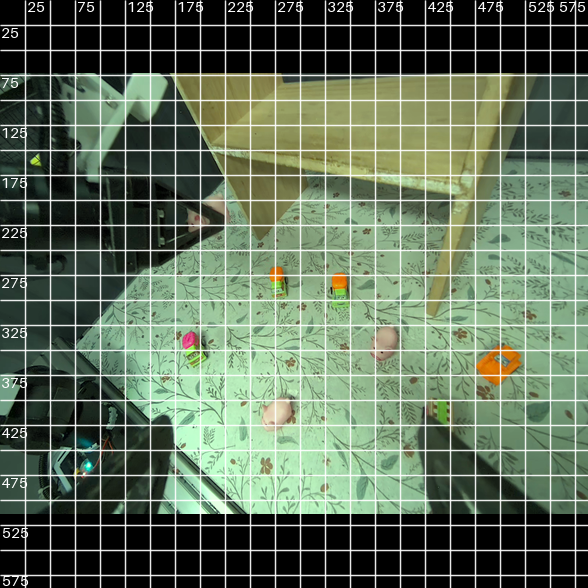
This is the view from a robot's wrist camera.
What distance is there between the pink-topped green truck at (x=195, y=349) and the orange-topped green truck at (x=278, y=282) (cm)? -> 18.0cm
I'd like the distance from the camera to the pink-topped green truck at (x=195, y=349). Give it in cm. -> 43.0cm
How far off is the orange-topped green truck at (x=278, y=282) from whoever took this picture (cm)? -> 45.5cm
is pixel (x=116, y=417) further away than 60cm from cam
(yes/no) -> No
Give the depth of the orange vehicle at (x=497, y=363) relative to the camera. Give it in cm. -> 29.6cm
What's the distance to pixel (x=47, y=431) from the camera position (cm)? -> 32.6cm
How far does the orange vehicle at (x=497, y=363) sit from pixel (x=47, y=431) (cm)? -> 57.1cm
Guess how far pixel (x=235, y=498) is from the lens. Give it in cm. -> 32.4cm
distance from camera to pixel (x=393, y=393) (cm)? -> 33.5cm
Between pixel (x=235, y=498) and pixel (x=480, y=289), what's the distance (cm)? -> 44.0cm
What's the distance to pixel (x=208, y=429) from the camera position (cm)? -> 38.0cm
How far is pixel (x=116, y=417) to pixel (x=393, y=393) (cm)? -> 45.0cm
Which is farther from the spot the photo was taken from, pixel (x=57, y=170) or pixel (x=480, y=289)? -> Pixel (x=480, y=289)
